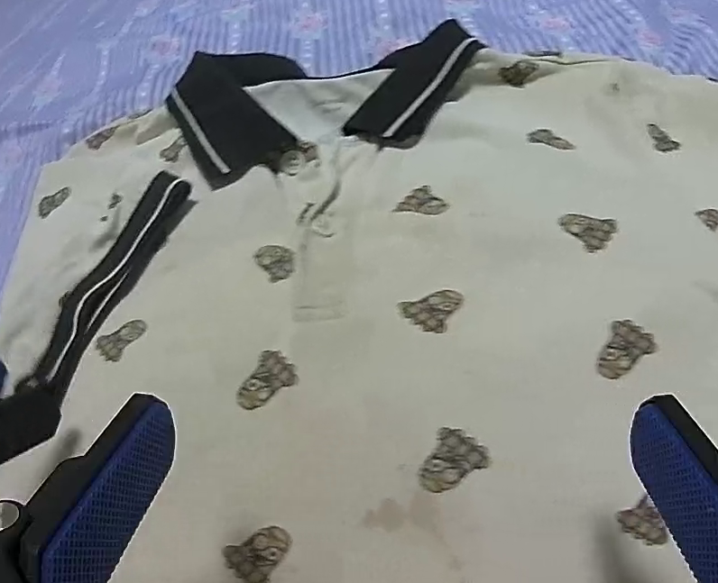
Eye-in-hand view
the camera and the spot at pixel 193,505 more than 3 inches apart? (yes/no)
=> Yes.
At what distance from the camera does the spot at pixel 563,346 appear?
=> The depth is 6.9 inches.
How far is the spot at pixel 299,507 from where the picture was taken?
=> Close to 6.3 inches.
